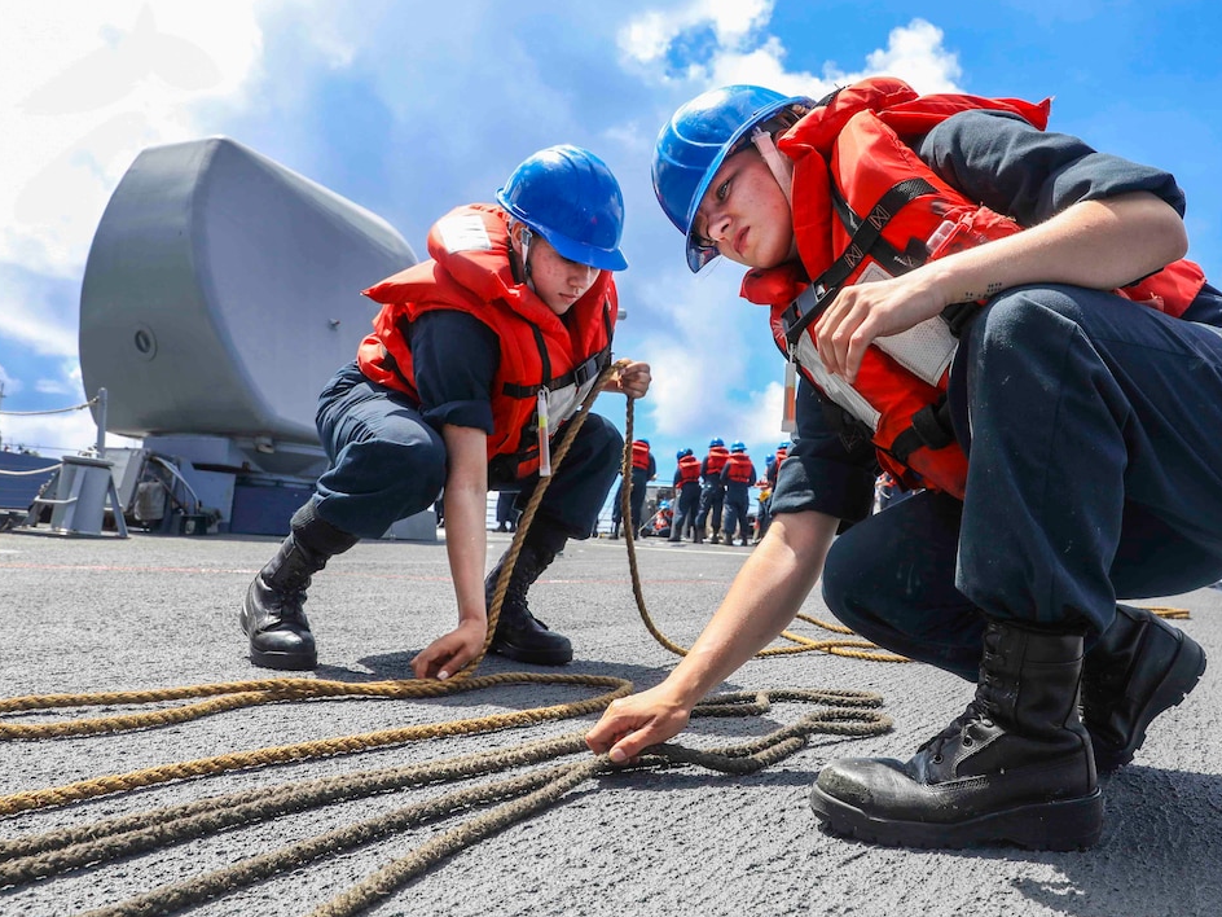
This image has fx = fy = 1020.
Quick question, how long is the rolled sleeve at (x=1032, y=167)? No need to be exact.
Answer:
12 inches
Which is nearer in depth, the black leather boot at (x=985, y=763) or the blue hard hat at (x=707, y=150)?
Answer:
the black leather boot
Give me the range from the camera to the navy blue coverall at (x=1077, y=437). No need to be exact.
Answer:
41 inches
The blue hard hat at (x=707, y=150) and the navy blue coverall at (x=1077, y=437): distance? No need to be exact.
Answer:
26 inches
